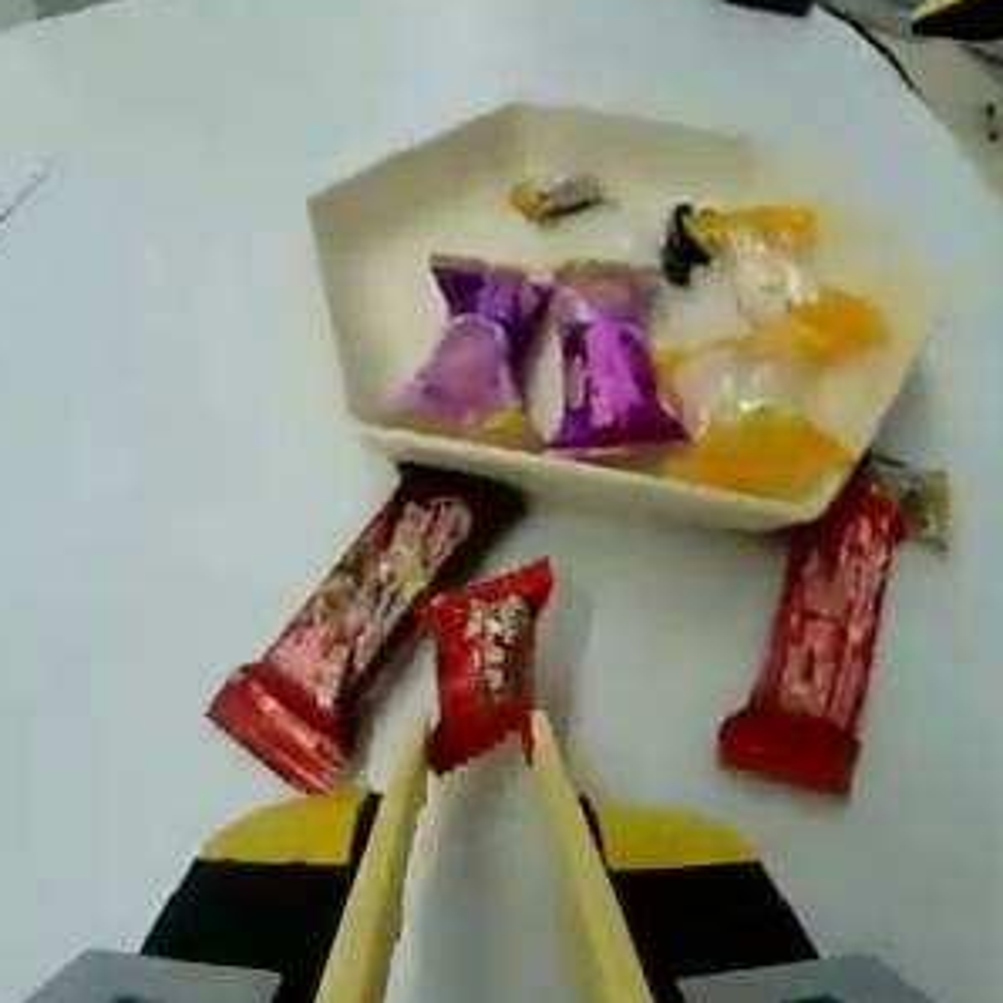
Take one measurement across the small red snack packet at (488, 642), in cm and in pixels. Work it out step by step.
True size ≈ 3.5 cm
Opposite edges: (485, 584), (496, 745)
Size in pixels = √((496 − 485)² + (745 − 584)²) = 161 px
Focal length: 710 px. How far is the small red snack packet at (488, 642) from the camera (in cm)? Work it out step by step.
Depth = focal length × true size / size in pixels = 710 × 3.5 / 161 = 15.4 cm
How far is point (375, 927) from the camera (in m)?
0.069
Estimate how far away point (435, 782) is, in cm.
15.5
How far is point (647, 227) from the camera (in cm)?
27.0
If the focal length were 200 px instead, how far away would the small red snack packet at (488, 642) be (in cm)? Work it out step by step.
Depth = focal length × true size / size in pixels = 200 × 3.5 / 161 = 4.3 cm
